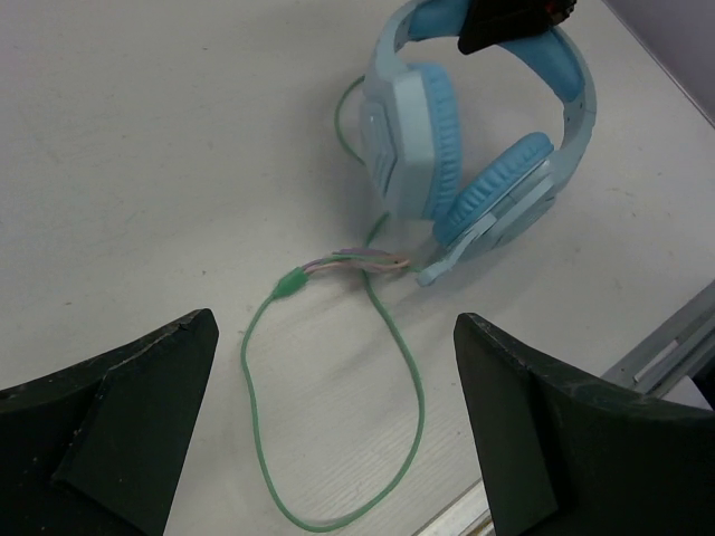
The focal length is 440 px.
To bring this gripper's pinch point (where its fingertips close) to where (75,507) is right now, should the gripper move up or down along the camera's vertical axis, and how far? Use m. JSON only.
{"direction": "down", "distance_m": 0.026}

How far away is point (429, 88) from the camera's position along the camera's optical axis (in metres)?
0.27

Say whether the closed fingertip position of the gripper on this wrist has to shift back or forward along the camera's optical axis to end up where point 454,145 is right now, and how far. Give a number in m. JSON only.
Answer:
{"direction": "forward", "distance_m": 0.121}

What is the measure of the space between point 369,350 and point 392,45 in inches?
8.83

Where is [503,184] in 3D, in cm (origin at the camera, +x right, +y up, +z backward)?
(10.4, 5.9, -29.4)

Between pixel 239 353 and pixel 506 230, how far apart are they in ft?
0.70

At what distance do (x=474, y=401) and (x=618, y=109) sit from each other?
1.850 feet

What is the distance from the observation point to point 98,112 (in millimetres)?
367

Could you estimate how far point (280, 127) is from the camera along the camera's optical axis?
16.01 inches

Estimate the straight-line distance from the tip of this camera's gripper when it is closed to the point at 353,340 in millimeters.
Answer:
206

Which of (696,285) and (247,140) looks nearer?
(247,140)

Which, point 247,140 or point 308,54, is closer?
point 247,140

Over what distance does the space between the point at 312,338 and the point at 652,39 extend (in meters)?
0.69

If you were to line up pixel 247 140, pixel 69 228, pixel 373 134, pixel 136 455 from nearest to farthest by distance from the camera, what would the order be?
1. pixel 136 455
2. pixel 373 134
3. pixel 69 228
4. pixel 247 140

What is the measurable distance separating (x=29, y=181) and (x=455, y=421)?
0.38 m

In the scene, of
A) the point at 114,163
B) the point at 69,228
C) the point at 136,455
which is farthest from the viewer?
the point at 114,163

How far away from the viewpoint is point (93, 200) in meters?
0.34

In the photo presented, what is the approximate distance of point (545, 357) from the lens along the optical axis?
0.10 m

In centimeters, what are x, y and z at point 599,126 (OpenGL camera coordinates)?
(30.0, 17.4, -52.0)

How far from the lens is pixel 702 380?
42.2cm

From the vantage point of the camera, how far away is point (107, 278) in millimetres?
322

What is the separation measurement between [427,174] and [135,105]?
268 millimetres

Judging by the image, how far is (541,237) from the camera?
1.436ft

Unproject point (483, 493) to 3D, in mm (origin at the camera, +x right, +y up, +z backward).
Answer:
(103, -170, -334)

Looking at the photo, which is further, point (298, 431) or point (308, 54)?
point (308, 54)

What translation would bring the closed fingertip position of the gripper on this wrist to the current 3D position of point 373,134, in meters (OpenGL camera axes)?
(0.022, 0.111, -0.149)

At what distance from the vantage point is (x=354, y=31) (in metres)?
0.47
